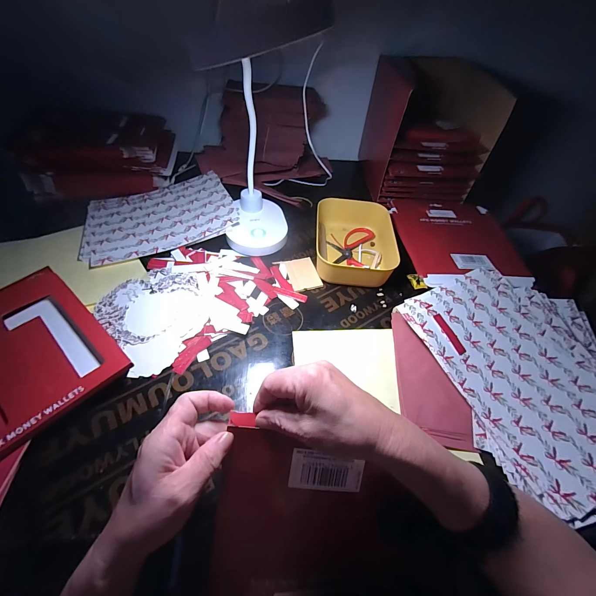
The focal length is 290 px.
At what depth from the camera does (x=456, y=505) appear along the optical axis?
0.224 metres

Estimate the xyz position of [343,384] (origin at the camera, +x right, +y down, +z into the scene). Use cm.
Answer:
(3.8, 7.2, 24.4)

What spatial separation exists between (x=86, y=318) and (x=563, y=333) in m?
0.661

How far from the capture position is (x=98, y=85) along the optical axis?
65.3 cm

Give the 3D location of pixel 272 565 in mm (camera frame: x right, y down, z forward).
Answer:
(-26, 271, 297)

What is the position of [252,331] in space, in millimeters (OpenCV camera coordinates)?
(-69, 51, 439)

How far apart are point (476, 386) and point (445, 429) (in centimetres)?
6.9

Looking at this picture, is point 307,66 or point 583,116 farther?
point 583,116

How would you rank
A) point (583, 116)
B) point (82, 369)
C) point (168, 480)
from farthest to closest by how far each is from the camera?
point (583, 116) > point (82, 369) > point (168, 480)

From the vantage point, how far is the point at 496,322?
16.74 inches

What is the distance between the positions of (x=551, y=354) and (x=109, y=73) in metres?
0.997

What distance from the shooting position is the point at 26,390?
324 millimetres

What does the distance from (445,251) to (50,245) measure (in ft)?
2.360

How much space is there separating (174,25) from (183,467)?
2.880 feet

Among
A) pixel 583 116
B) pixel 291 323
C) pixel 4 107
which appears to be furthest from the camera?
pixel 583 116

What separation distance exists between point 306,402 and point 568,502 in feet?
0.994

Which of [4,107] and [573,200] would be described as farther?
[573,200]

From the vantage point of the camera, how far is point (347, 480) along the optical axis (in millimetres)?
278

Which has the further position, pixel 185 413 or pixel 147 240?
pixel 147 240

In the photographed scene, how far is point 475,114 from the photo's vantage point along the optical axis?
639 mm

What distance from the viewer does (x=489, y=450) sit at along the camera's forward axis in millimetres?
353

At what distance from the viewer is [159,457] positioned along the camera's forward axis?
0.225 meters

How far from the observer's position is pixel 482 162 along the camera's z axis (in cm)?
60.9
